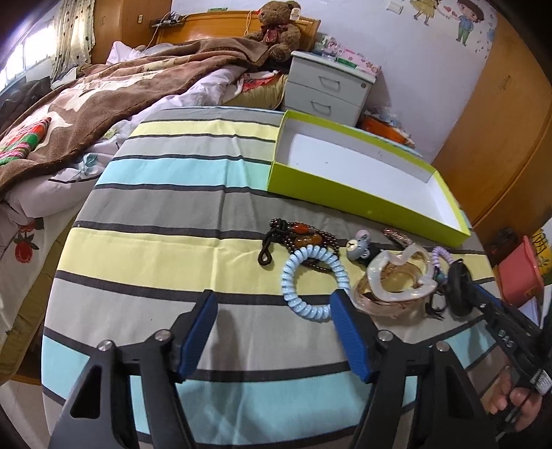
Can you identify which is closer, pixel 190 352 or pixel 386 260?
pixel 190 352

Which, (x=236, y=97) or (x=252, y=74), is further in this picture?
(x=252, y=74)

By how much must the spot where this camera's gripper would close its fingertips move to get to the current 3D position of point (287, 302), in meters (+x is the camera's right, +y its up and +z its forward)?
(0.010, -0.010, 0.011)

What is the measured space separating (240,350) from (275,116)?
332 mm

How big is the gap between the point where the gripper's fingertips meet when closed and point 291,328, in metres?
0.03

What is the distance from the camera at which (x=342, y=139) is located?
0.922 feet

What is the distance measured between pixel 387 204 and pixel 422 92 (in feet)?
4.53

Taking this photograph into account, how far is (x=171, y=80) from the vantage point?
0.54m

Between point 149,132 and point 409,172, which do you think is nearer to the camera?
point 149,132

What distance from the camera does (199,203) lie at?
0.18 m

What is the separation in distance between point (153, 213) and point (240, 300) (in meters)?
0.11

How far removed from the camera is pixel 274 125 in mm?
287

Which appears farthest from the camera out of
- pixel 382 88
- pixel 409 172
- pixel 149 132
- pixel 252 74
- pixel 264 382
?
pixel 382 88

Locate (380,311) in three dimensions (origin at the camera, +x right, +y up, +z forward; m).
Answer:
(0.080, -0.055, 0.136)

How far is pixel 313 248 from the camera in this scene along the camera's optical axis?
156 mm

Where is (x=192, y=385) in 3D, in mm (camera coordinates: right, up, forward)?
(-48, -89, 98)

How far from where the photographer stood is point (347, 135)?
275 millimetres

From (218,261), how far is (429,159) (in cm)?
161.4

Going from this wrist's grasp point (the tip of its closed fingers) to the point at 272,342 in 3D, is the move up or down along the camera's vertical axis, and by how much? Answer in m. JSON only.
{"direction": "down", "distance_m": 0.032}

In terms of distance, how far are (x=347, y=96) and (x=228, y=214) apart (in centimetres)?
94.4

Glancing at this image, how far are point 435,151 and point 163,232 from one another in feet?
5.36

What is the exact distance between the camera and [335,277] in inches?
6.32

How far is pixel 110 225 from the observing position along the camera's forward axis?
0.478ft

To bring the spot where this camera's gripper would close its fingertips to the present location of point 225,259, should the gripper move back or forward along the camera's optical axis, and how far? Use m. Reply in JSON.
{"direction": "forward", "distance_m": 0.021}

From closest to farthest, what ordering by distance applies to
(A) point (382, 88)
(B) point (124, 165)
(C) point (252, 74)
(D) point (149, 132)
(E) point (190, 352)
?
1. (E) point (190, 352)
2. (B) point (124, 165)
3. (D) point (149, 132)
4. (C) point (252, 74)
5. (A) point (382, 88)

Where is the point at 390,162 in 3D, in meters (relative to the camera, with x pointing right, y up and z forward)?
(0.191, 0.123, 0.291)

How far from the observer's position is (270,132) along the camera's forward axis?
0.27 metres
